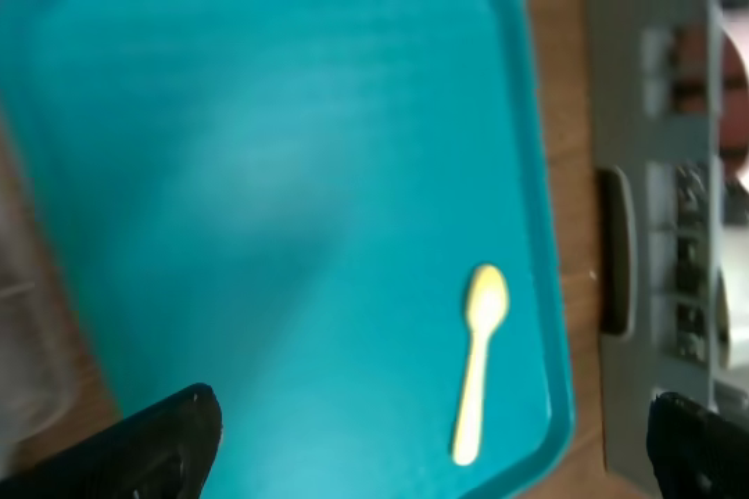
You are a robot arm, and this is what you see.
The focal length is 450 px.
- depth to the grey dish rack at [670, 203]: 34.7 centimeters
- fingertip-to-grey dish rack lateral offset: right by 18.2 centimeters
